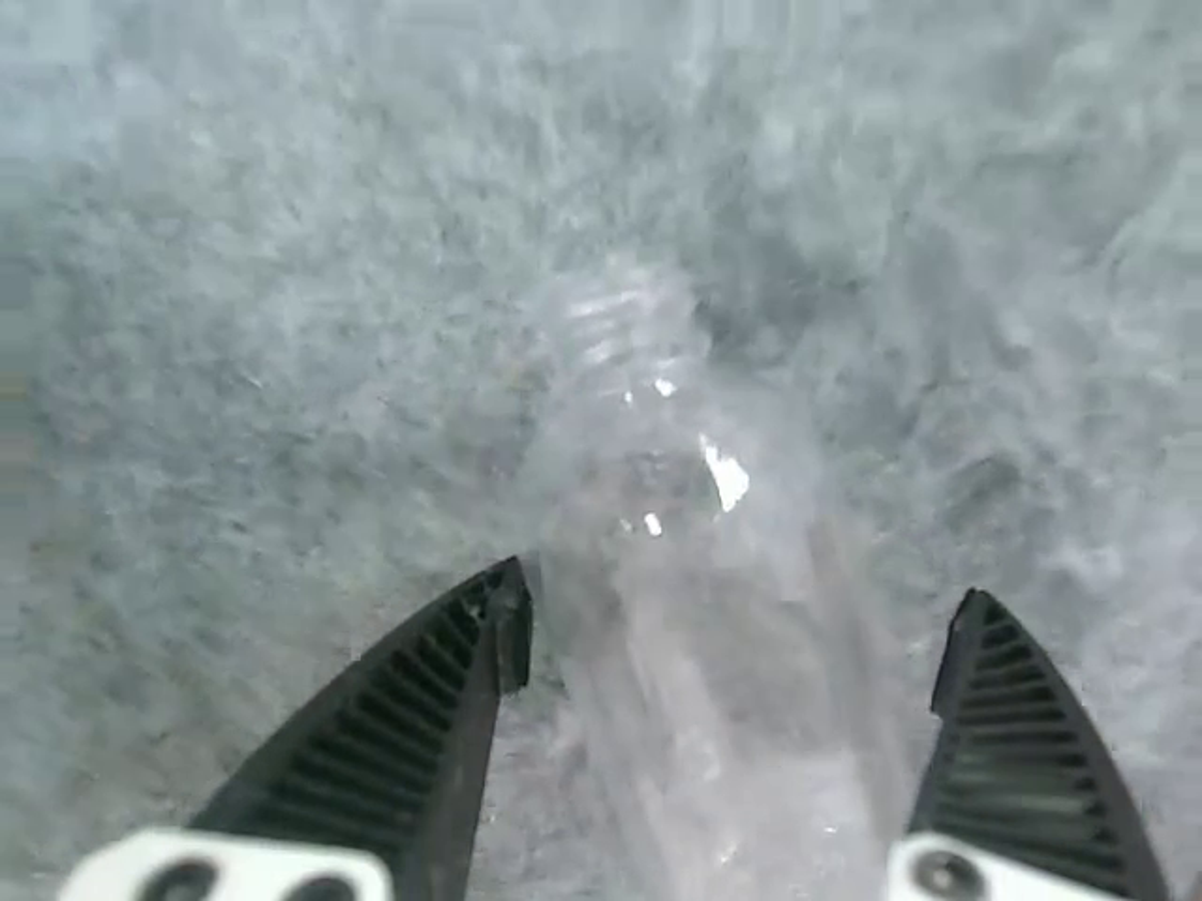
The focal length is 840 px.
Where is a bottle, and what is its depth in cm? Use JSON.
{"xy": [710, 652], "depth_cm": 15.0}
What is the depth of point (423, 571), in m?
0.140
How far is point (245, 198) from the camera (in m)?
0.123
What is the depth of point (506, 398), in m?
0.135
